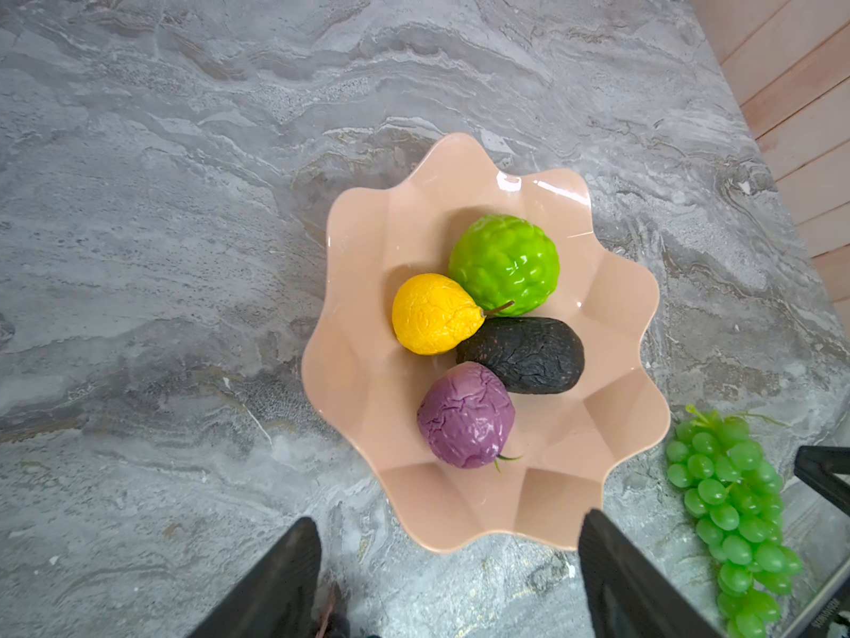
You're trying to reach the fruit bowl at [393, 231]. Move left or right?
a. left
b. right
a
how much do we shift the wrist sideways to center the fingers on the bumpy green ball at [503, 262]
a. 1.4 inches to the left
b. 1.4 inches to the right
b
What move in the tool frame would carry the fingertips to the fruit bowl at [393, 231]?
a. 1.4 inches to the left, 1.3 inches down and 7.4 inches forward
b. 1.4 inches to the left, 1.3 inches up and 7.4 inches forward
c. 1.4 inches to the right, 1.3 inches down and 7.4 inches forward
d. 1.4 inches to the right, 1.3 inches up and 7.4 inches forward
b
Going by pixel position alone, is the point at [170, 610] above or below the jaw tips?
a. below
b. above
a
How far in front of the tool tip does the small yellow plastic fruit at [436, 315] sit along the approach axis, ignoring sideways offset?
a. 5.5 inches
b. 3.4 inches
a
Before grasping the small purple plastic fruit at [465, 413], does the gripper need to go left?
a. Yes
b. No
b
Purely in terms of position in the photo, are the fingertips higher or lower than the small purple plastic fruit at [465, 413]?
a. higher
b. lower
b
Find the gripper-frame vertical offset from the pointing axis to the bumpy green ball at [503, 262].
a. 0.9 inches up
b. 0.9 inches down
a
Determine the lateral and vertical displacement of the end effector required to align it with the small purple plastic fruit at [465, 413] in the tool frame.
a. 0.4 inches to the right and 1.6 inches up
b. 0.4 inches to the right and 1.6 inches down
b
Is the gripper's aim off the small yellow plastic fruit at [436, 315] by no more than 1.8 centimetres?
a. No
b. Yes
b
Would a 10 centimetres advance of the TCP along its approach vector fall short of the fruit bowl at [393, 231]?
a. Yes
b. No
a
